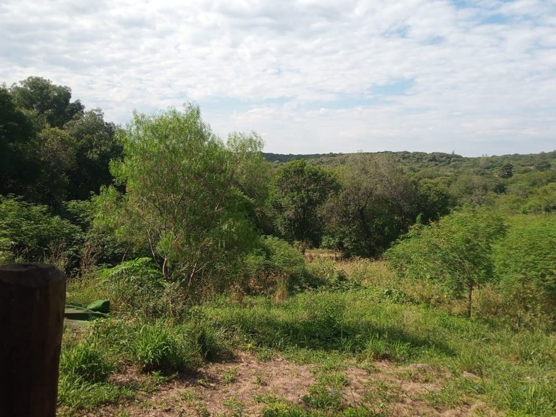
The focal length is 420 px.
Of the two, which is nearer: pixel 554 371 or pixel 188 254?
pixel 554 371

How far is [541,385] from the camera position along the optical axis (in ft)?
14.7

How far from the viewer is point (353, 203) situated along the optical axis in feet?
82.2

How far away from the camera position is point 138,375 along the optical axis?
4.17 metres

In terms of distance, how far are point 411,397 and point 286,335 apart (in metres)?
2.48

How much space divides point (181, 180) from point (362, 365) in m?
3.89

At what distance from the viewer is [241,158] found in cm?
731

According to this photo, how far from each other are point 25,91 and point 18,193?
47.4 ft

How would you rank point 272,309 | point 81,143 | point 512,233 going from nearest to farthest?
point 272,309, point 512,233, point 81,143

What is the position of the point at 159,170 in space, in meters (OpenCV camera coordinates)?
(-1.93, -0.62, 6.82)

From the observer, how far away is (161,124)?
22.6 feet

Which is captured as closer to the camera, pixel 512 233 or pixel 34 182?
pixel 512 233

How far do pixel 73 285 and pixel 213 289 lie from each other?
270 centimetres

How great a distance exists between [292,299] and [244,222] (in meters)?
3.73

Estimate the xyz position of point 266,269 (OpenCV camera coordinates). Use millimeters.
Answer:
(-367, 1962, 13540)

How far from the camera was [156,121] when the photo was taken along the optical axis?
22.8 feet

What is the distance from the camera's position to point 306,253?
23515mm

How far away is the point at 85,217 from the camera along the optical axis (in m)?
13.1

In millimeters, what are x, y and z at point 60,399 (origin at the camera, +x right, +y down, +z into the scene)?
(-1717, 1509, 3343)

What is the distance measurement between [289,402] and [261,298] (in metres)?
5.82

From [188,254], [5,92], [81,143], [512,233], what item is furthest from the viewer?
[81,143]

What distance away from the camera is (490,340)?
710cm

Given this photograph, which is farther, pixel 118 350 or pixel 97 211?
pixel 97 211
